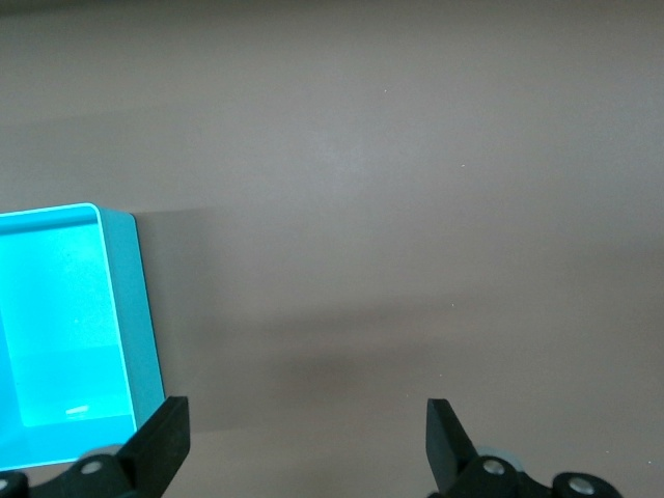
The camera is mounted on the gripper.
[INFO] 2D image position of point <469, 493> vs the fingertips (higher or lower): lower
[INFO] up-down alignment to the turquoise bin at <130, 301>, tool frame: down 0.033 m
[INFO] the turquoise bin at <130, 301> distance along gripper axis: 0.362 m
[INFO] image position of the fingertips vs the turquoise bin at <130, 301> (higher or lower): lower
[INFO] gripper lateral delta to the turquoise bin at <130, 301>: left 0.261 m
